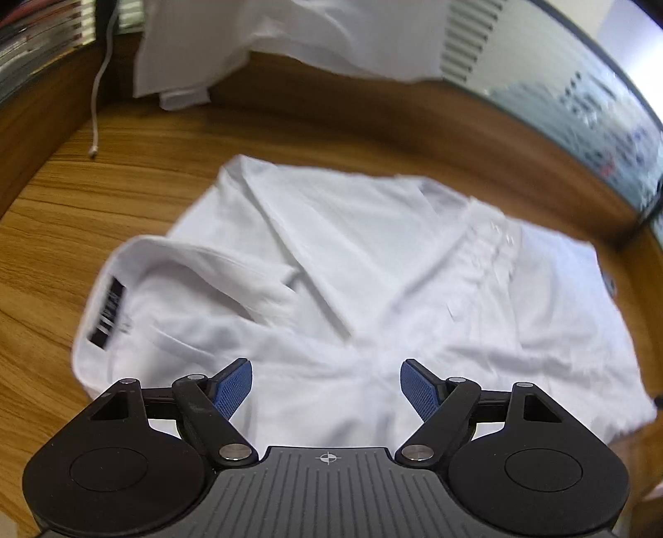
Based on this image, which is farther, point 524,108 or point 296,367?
point 524,108

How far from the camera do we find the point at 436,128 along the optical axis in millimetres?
417

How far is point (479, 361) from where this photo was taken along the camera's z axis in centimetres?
25.5

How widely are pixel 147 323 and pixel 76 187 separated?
0.734ft

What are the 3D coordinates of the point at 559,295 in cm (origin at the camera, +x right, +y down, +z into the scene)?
(32.6, 1.7, 35.2)

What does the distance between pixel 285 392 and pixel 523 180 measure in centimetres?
52.7

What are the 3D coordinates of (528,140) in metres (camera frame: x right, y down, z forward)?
(0.328, -0.237, 0.396)

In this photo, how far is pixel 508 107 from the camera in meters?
0.36

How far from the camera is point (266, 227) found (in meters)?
0.28

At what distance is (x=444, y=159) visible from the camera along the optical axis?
18.06 inches

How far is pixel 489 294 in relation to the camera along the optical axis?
29.7cm

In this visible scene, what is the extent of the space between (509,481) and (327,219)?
270 millimetres

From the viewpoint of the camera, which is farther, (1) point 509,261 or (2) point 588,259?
(2) point 588,259

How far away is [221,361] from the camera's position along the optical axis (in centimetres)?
19.1

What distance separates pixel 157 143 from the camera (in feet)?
1.09

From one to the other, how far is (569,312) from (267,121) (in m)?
0.52

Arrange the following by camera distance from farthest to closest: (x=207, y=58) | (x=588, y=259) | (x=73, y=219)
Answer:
(x=588, y=259) → (x=207, y=58) → (x=73, y=219)
